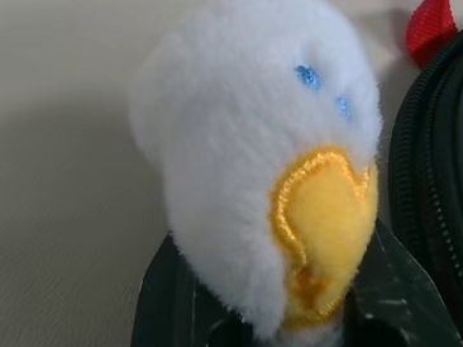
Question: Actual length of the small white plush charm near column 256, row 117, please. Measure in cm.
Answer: ~4.6cm.

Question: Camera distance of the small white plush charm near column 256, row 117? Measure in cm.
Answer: ~6.1cm.

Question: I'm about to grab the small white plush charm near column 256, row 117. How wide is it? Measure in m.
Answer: ~0.029m.

